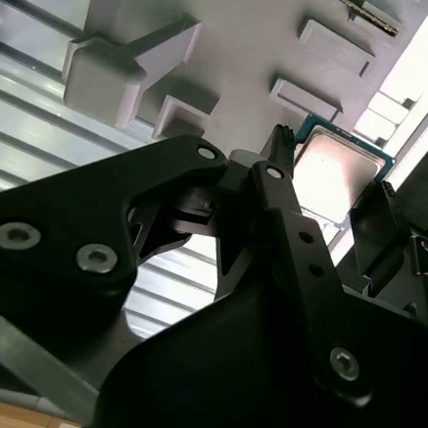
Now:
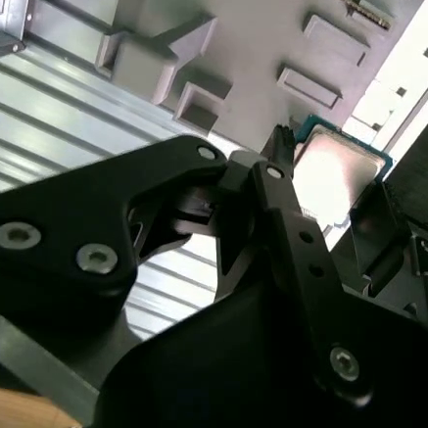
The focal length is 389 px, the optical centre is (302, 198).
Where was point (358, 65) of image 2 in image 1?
[361, 75]
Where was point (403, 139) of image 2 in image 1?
[410, 155]
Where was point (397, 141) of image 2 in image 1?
[404, 156]
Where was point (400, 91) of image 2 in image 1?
[407, 103]
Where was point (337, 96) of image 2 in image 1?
[337, 109]
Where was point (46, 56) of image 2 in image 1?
[12, 64]
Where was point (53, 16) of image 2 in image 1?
[17, 19]
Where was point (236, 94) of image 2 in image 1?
[224, 108]
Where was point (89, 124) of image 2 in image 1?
[63, 139]
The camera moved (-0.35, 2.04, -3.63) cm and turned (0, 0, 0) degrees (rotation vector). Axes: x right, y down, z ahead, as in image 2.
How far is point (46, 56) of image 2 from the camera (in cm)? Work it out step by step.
Same point in image 1: (12, 64)
Lens distortion: too large to triangulate
Depth by eye ~ 34.3 cm
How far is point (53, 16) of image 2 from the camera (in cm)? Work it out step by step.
Same point in image 1: (17, 19)
Lens distortion: small
Without the rotation = (17, 19) rotated by (0, 0, 0) degrees = (17, 19)
Disparity in x = 17 - 53 = -36 px
Pixels from centre = 17 - 302 = -285 px
Depth = (focal length * move right - pixels from centre * move ahead) / disparity = (389 * (-0.35) - (-285) * (-3.63)) / (-36) = (-136.15 - 1034.55) / (-36) = -1170.7 / (-36) = 32.5 cm
